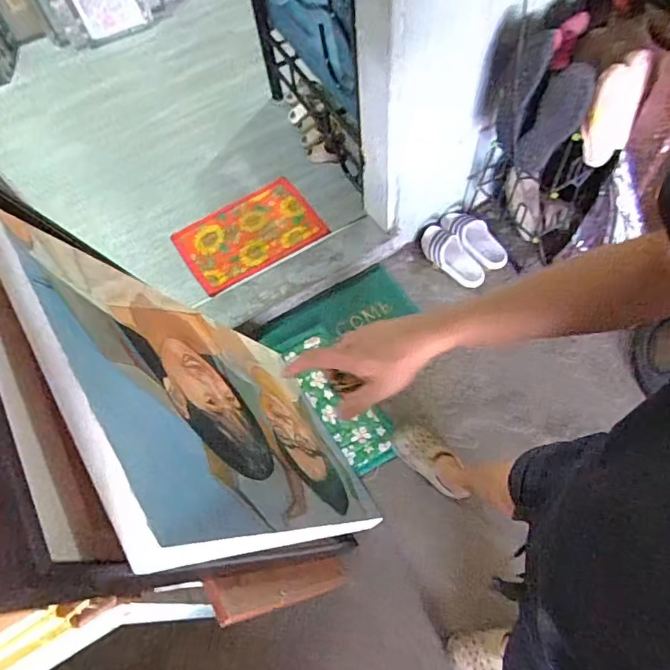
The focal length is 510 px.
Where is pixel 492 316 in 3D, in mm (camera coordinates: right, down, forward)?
(149, -16, 474)

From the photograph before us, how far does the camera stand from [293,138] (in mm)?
2109

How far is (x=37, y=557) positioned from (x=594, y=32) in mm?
1613

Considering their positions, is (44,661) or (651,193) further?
(651,193)

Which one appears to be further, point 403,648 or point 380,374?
point 403,648

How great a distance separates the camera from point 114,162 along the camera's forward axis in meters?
2.130

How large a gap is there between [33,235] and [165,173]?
1351 millimetres

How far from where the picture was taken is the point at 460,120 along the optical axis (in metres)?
1.569

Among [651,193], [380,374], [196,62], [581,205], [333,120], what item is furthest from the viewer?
[196,62]

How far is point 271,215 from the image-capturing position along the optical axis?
193.9 centimetres

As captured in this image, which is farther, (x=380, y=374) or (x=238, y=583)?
(x=238, y=583)

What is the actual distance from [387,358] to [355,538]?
1003 mm

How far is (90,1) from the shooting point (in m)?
2.377

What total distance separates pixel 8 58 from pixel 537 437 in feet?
8.660

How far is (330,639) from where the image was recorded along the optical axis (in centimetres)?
125.1

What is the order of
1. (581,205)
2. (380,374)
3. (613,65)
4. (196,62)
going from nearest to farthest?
(380,374)
(613,65)
(581,205)
(196,62)

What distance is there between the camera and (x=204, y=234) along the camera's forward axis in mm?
1874

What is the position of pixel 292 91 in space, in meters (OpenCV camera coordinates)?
(-0.159, -0.942, 2.099)

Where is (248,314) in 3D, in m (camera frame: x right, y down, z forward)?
(-0.277, -0.061, 1.684)

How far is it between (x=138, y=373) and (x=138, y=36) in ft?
7.274

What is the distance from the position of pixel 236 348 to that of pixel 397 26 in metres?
0.860

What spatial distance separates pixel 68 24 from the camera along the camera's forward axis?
2.389 metres

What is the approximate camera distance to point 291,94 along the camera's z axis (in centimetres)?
211.0
